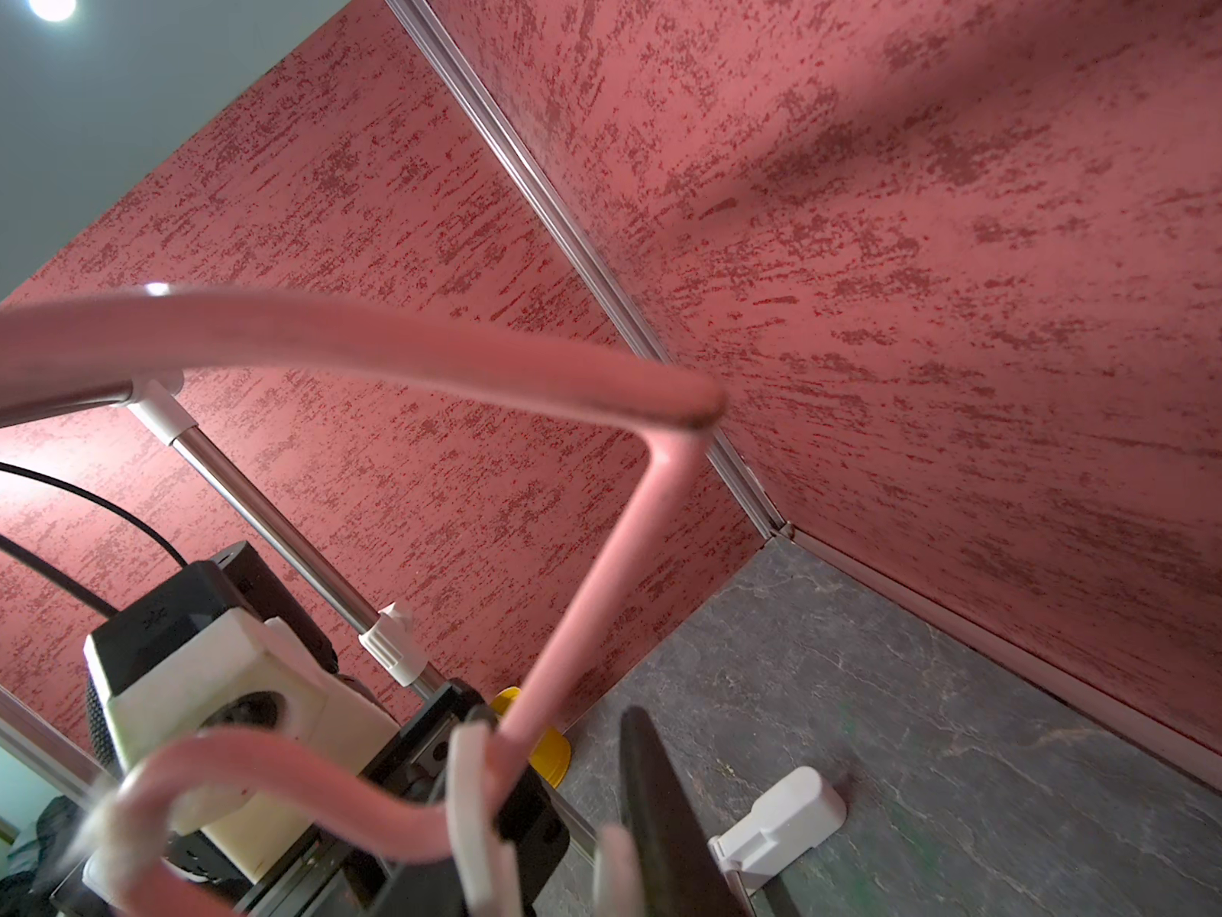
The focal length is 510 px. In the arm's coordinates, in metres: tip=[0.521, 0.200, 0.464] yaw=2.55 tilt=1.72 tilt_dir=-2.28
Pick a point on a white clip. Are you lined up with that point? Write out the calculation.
White clip: at (481, 854)
Where the gripper would land, going straight down: (565, 741)
Gap right in the image: about -0.004 m
Gap up in the image: about -0.027 m
Image right, in the arm's axes = (cos(yaw), sin(yaw)) = (cos(2.55), sin(2.55)) = (-0.830, 0.558)
Image up, in the arm's axes = (-sin(yaw), cos(yaw)) = (-0.558, -0.830)
Move = gap right * image right + gap up * image up = -0.004 * (-0.830, 0.558) + (-0.027) * (-0.558, -0.830) = (0.018, 0.020) m
Goal = tip + move = (0.521, 0.200) + (0.018, 0.020) = (0.539, 0.220) m
Length of the move = sqrt(0.018^2 + 0.020^2) = 0.027 m
Lined up (within 0.02 m)? 0.027 >= 0.02, so no
